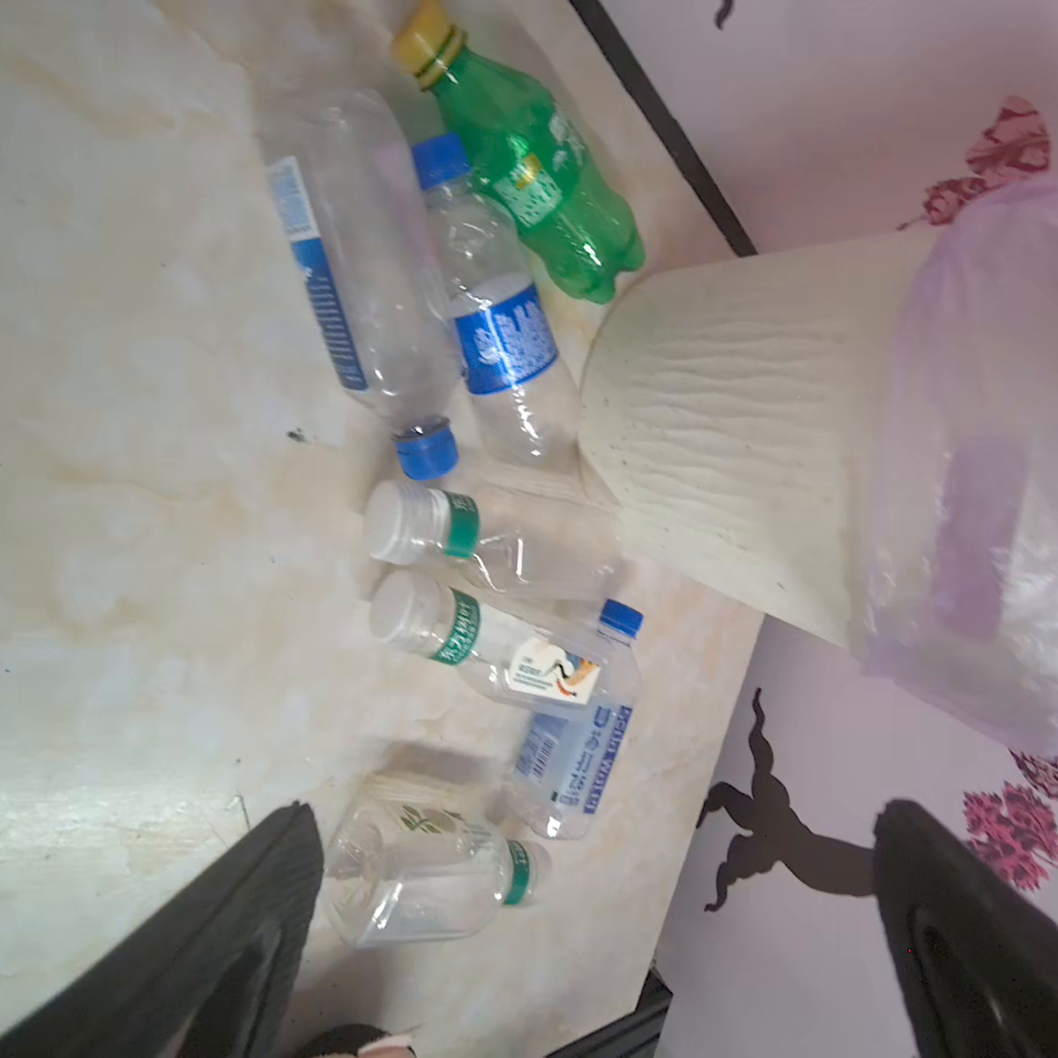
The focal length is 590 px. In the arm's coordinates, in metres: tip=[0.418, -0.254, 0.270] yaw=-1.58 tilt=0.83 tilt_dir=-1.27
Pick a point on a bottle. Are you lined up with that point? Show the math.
Bottle: at (538, 174)
Where the gripper would land if it went straight down: (174, 526)
Offset right in the picture ≈ 0.166 m
Offset up in the picture ≈ 0.154 m
Picture right, in the arm's axes = (cos(yaw), sin(yaw)) = (cos(-1.58), sin(-1.58)) = (-0.009, -1.000)
Picture up, in the arm's axes = (-sin(yaw), cos(yaw)) = (1.000, -0.009)
Move = offset right · picture right + offset up · picture up = 0.166 · (-0.009, -1.000) + 0.154 · (1.000, -0.009) = (0.153, -0.167) m
Goal = tip + move = (0.418, -0.254) + (0.153, -0.167) = (0.571, -0.421) m
Length of the move = √(0.153² + (-0.167)²) = 0.226 m
Lined up (within 0.02 m)? 0.226 ≥ 0.02, so no
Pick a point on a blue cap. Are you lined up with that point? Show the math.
Blue cap: at (437, 156)
Where the gripper would land if it went straight down: (174, 526)
Offset right in the picture ≈ 0.117 m
Offset up in the picture ≈ 0.155 m
Picture right, in the arm's axes = (cos(yaw), sin(yaw)) = (cos(-1.58), sin(-1.58)) = (-0.009, -1.000)
Picture up, in the arm's axes = (-sin(yaw), cos(yaw)) = (1.000, -0.009)
Move = offset right · picture right + offset up · picture up = 0.117 · (-0.009, -1.000) + 0.155 · (1.000, -0.009) = (0.154, -0.118) m
Goal = tip + move = (0.418, -0.254) + (0.154, -0.118) = (0.572, -0.372) m
Length of the move = √(0.154² + (-0.118)²) = 0.194 m
Lined up (within 0.02 m)? 0.194 ≥ 0.02, so no
